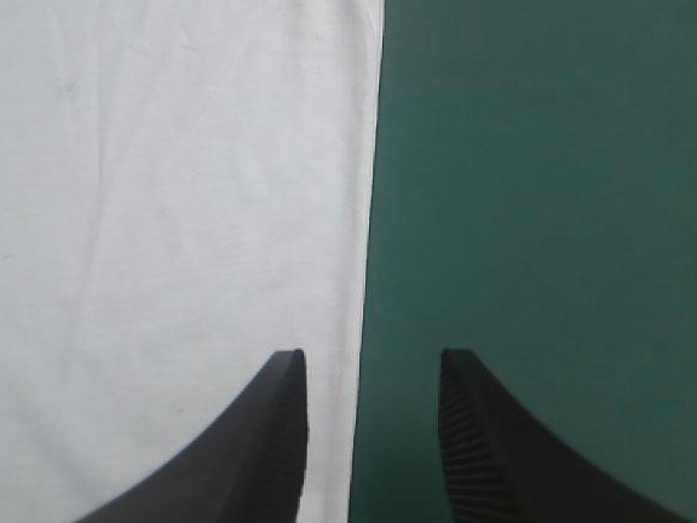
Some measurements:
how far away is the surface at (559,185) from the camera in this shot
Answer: The range from the camera to the surface at (559,185) is 28.4cm.
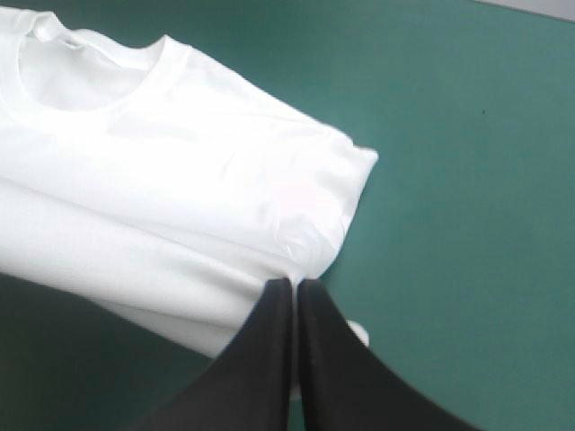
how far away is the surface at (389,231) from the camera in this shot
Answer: The range from the camera to the surface at (389,231) is 34.8cm.
